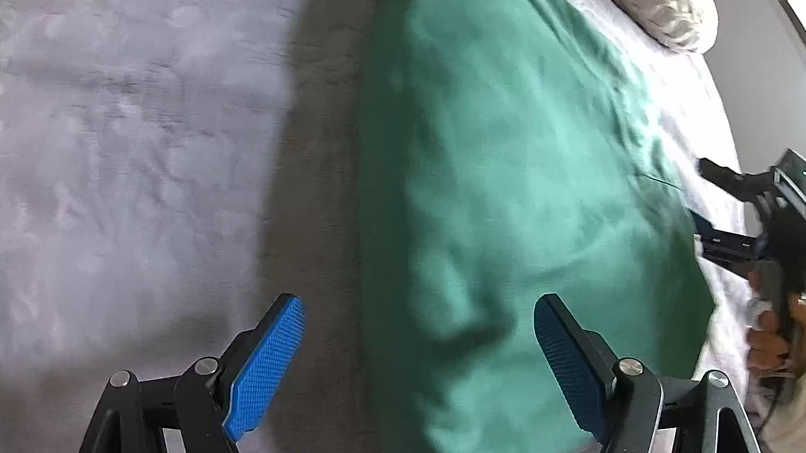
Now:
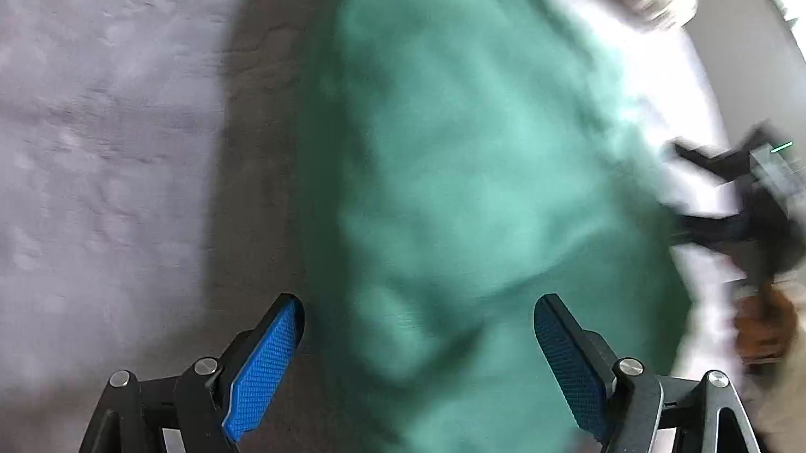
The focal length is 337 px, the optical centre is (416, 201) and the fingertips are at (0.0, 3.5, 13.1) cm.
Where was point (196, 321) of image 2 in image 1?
[248, 288]
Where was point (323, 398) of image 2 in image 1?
[361, 369]
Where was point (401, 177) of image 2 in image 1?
[460, 164]
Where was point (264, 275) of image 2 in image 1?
[317, 248]
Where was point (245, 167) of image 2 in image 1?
[306, 148]
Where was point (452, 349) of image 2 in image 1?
[498, 321]
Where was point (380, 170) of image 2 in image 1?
[441, 157]
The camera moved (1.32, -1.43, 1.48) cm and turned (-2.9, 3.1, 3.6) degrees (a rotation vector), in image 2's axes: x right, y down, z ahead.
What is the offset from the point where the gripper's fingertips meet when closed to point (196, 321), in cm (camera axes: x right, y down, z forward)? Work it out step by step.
Same point in image 1: (248, 288)
Lens distortion: too large to triangulate
Depth ~ 11.4 cm
Right of the camera ~ -9.3 cm
Down from the camera ~ 5.1 cm
From the fingertips = (right, down, depth) - fingertips = (-9.3, 5.1, 11.4) - (0.0, 3.5, 13.1) = (-9.3, 1.6, -1.7) cm
Would closing now pinch that exact spot? no
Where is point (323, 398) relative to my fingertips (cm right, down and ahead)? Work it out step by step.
Same point in image 1: (361, 369)
Lens distortion: too large to triangulate
Depth ~ 12.9 cm
Right of the camera ~ -4.1 cm
Down from the camera ~ 8.8 cm
From the fingertips = (right, down, depth) - fingertips = (-4.1, 8.8, 12.9) - (0.0, 3.5, 13.1) = (-4.1, 5.3, -0.2) cm
Would closing now pinch that exact spot? no
